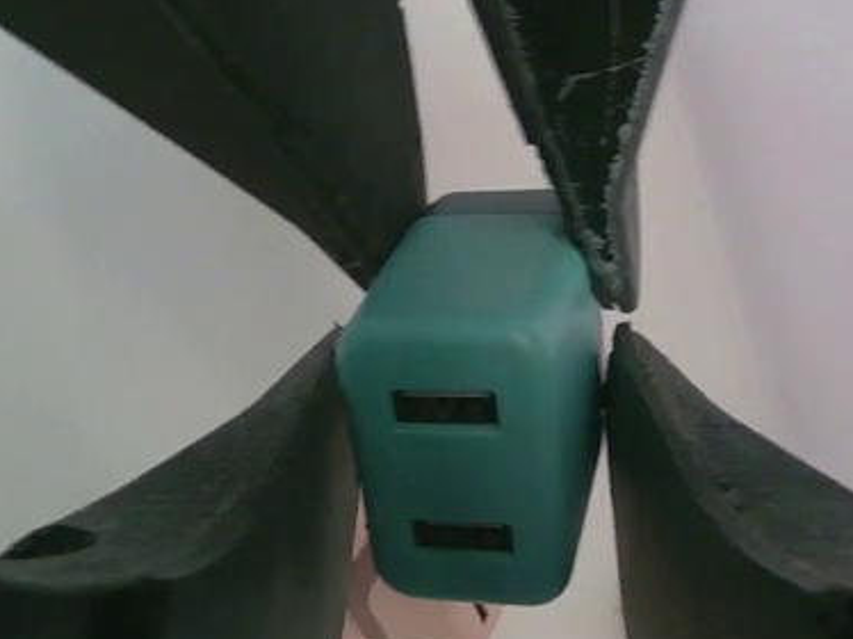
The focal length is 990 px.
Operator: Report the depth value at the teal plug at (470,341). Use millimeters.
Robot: 112 millimeters.
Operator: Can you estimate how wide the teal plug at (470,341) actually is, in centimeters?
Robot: 3.2 centimeters.
